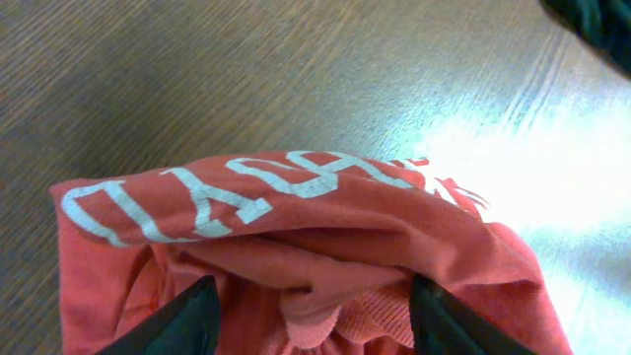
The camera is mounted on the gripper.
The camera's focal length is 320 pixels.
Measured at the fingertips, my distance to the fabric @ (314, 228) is 20 millimeters.
